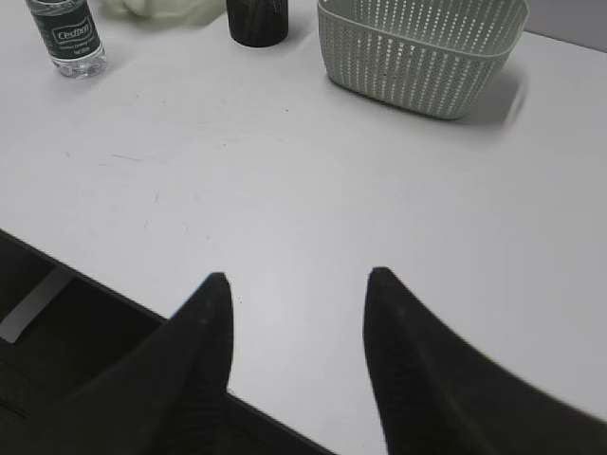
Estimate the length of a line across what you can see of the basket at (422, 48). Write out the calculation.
Real size ≈ 19.3 cm
Edge pixels: (323, 60), (506, 60)
Apparent size = 506 - 323 = 183 px
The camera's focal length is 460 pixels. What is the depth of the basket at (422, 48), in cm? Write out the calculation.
Depth = focal length · real size / apparent size = 460 · 19.3 / 183 = 48.5 cm
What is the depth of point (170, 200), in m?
0.439
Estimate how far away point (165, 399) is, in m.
0.067
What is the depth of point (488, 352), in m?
0.350
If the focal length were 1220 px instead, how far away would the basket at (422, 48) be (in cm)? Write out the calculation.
Depth = focal length · real size / apparent size = 1220 · 19.3 / 183 = 128.7 cm
